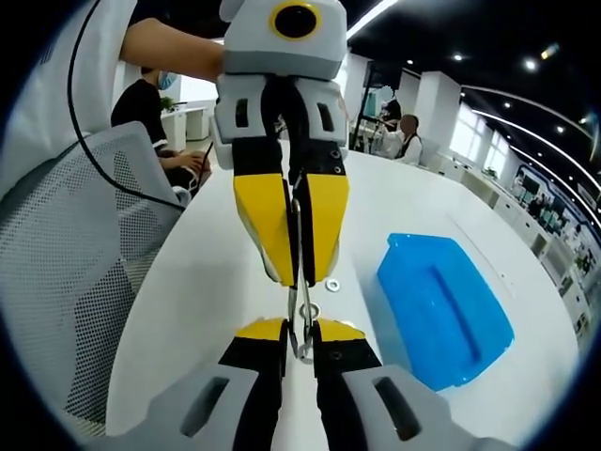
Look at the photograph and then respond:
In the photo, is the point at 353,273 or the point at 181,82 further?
the point at 181,82

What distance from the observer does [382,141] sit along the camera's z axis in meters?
2.099

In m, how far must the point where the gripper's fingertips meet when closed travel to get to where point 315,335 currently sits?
0.042

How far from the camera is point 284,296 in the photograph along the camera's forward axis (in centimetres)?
17.8

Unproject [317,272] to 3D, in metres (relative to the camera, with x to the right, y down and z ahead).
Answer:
(0.006, 0.017, 0.080)

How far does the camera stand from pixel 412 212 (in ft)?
1.230

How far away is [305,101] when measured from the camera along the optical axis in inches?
3.88

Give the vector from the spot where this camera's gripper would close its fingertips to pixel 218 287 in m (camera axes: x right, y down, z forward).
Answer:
(-0.084, -0.008, 0.045)

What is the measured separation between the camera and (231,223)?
253mm

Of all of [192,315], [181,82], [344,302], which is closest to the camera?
[192,315]

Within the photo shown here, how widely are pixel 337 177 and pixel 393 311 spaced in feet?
0.516

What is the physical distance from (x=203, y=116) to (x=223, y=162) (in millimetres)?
4252

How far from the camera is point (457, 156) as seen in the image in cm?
341.6

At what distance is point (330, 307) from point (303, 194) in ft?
0.419

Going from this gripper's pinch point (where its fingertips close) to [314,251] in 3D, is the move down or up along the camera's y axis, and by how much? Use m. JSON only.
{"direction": "up", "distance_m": 0.053}

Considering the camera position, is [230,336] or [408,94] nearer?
[230,336]

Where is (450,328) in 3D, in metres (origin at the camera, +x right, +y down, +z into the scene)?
(0.166, 0.111, 0.157)

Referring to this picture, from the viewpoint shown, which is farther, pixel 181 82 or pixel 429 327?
pixel 181 82

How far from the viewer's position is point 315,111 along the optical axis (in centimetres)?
9.8

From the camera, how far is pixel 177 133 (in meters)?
2.527

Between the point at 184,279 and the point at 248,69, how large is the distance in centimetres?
18.7

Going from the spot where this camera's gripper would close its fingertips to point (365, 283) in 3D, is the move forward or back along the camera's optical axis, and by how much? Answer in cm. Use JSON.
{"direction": "forward", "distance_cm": 8.0}

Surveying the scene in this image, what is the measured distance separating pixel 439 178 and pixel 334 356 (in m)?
0.996

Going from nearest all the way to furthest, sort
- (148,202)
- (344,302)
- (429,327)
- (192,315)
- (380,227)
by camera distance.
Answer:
1. (429,327)
2. (192,315)
3. (344,302)
4. (148,202)
5. (380,227)

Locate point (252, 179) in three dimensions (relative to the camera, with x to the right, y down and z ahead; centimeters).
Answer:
(-2.0, -2.0, 7.7)

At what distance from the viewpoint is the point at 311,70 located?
97mm

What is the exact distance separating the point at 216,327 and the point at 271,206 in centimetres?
12.3
